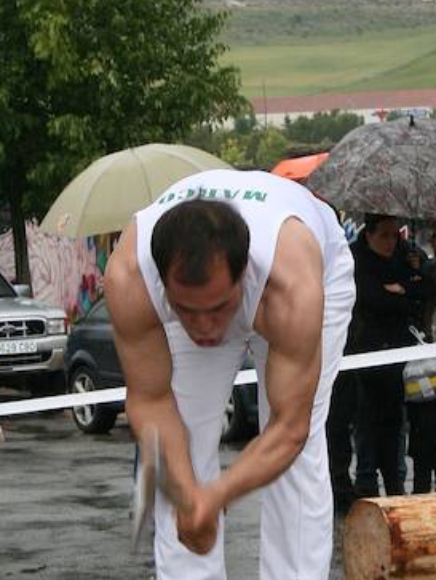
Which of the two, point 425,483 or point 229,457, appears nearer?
point 425,483

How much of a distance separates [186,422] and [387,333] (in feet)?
23.5

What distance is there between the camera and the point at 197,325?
4.69 meters

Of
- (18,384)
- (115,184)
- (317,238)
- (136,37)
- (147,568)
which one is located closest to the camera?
(317,238)

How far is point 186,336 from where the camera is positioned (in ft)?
16.6

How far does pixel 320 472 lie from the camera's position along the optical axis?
16.8 feet

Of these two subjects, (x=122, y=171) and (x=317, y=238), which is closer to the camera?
(x=317, y=238)

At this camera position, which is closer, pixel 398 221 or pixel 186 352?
pixel 186 352

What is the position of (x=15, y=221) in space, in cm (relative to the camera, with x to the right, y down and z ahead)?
(-333, -112, 3158)

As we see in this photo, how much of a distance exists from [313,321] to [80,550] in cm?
751

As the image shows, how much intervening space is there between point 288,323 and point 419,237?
18.3 m

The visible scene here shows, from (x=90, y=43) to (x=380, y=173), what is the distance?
1938 cm

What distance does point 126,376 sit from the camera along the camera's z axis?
16.4 feet

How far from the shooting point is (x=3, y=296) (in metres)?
26.4

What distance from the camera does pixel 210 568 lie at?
16.7ft

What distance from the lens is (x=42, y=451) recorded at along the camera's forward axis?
1863 centimetres

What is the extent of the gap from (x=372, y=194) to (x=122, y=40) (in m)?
19.3

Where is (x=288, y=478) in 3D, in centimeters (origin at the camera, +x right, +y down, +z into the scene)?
(19, 50, 506)

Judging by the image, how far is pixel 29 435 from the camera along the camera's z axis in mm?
20410

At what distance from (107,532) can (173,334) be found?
7.86 m

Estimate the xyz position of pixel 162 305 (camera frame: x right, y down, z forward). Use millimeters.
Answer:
(-142, 41, 4861)

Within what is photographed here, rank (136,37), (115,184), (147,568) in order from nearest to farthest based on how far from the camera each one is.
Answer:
(147,568)
(115,184)
(136,37)

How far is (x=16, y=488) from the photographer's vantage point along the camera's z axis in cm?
1565
